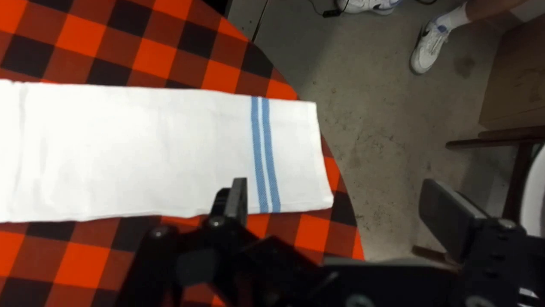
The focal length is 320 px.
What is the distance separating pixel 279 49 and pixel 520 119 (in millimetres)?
1112

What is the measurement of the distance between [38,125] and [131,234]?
145 millimetres

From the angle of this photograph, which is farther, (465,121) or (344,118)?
(465,121)

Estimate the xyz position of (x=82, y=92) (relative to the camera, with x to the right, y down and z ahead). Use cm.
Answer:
(-20.5, -6.6, 34.1)

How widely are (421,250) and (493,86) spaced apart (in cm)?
91.7

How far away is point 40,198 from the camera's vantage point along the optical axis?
12.28 inches

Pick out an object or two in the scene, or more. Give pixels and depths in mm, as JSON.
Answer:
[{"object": "table", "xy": [169, 46], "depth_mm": 378}, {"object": "towel", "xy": [139, 149], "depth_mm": 348}]

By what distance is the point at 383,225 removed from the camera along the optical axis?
4.343 feet

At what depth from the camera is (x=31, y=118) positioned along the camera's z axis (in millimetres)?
321

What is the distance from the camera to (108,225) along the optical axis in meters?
0.332

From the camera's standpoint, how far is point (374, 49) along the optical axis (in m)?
1.442

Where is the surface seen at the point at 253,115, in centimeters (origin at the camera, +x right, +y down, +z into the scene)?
(-2.3, -4.8, 38.9)

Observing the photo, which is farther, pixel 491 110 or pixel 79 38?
pixel 491 110

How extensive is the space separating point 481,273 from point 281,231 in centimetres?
30.7

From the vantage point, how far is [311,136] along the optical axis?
407 millimetres

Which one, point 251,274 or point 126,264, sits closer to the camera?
point 251,274

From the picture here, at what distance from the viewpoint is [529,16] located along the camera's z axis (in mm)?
1556

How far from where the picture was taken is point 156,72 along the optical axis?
1.210 feet
